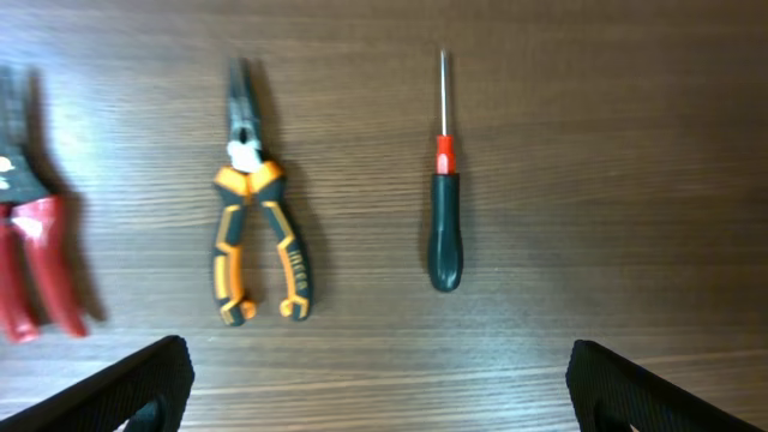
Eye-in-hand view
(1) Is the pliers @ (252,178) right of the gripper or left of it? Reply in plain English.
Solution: The pliers @ (252,178) are positioned to the gripper's left.
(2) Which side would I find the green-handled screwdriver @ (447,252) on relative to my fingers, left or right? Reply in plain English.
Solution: Relative to the gripper, the green-handled screwdriver is on the right.
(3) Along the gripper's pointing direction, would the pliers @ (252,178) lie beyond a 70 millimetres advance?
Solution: Yes.
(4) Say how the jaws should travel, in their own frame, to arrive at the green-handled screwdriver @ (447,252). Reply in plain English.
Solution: The hand-frame displacement from the fingertips to the green-handled screwdriver @ (447,252) is 41 millimetres to the right, 52 millimetres down and 142 millimetres forward.
